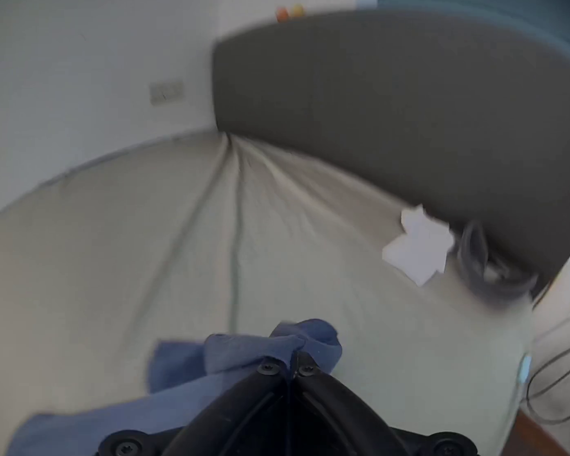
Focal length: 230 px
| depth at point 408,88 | 15.5 inches |
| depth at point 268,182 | 21.9 inches |
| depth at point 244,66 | 30.3 inches |
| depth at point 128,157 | 30.9 inches |
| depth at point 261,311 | 10.5 inches |
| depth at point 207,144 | 33.5 inches |
